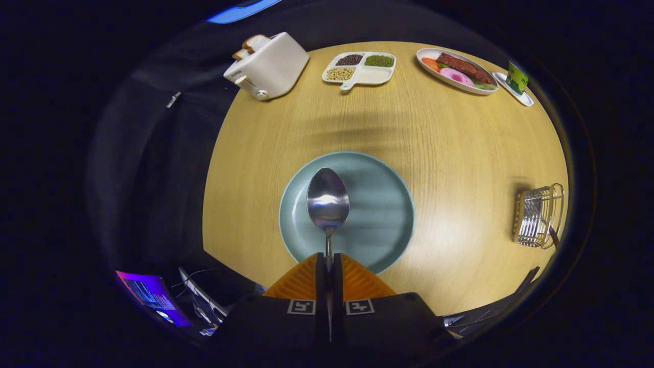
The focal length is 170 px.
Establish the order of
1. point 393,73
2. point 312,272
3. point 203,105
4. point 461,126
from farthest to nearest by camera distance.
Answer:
1. point 203,105
2. point 393,73
3. point 461,126
4. point 312,272

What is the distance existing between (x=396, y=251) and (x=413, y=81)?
0.364 meters

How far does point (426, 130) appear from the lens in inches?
8.82

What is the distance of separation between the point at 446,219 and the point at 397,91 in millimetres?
274

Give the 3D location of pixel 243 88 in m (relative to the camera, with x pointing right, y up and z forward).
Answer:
(-0.224, 0.299, 0.306)

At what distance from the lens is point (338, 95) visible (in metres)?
0.296

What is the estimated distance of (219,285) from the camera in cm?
57.4

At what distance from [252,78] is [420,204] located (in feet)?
1.441

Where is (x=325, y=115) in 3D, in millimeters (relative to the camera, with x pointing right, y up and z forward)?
(-11, 169, 299)

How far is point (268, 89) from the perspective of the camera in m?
0.316

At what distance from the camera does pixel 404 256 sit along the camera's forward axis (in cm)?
21.3

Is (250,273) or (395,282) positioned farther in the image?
(250,273)

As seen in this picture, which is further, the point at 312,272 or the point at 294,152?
the point at 294,152

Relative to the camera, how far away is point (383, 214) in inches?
8.98

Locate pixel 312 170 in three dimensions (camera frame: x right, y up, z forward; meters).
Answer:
(-0.029, 0.036, 0.262)

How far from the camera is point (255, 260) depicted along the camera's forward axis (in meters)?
0.311

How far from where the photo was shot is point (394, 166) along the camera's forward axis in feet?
0.784

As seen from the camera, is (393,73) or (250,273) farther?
(250,273)

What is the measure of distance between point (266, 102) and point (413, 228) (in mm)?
482

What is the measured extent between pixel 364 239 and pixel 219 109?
992mm

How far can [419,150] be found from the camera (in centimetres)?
22.6

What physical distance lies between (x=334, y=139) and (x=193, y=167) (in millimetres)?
772

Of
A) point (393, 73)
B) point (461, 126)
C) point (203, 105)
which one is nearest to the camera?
point (461, 126)
